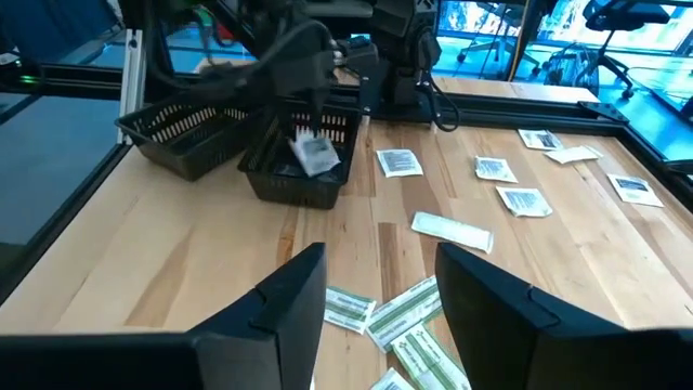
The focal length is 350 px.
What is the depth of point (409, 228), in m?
0.388
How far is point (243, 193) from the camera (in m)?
0.408
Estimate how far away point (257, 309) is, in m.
0.065
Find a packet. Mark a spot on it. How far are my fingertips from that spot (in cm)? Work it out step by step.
Where the fingertips would meet: pixel (387, 254), depth ~ 10.9 cm
Packet: pixel (313, 152), depth ~ 43.8 cm
Ahead = object depth - fingertip depth = 43.8 - 10.9 = 32.9 cm
Right of the fingertips ~ -6.1 cm
Down from the fingertips ~ -7.2 cm
Straight-line distance = sqrt(ahead**2 + right**2 + down**2) = sqrt(32.9**2 + (-6.1)**2 + (-7.2)**2) = 34.2 cm
